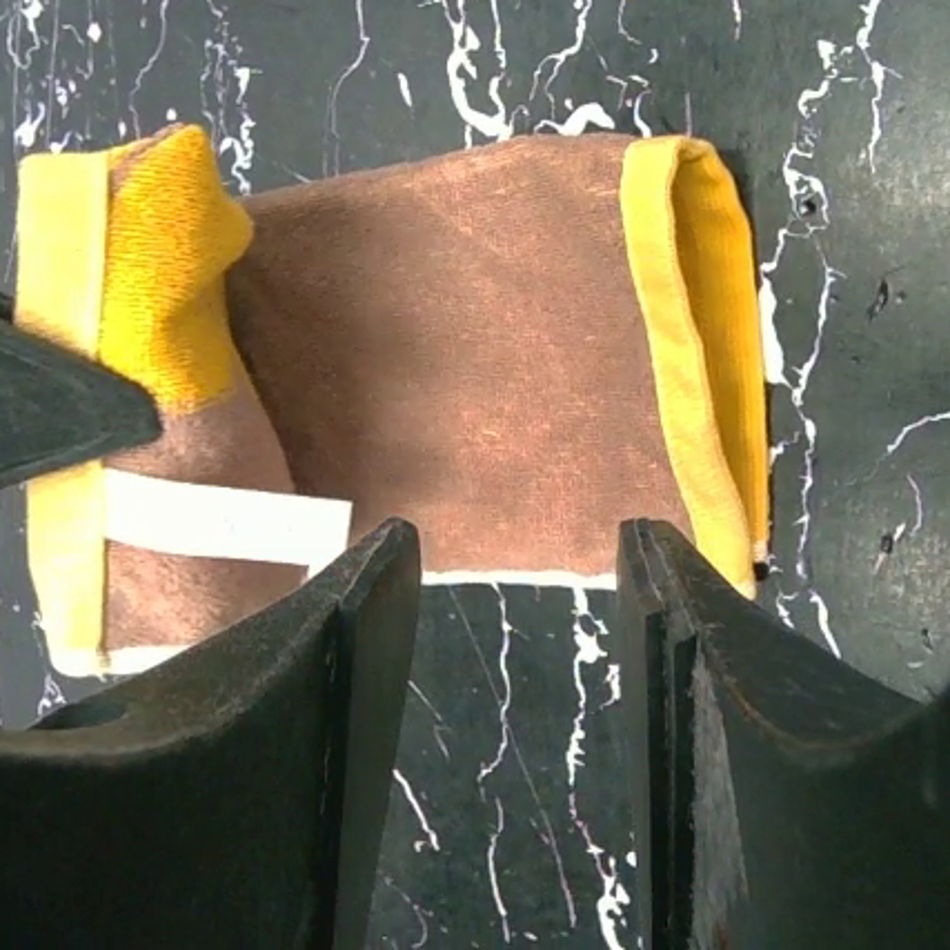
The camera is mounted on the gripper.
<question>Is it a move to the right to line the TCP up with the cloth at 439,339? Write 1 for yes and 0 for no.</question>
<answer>0</answer>
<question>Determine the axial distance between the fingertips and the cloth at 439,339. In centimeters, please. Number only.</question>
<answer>12.1</answer>
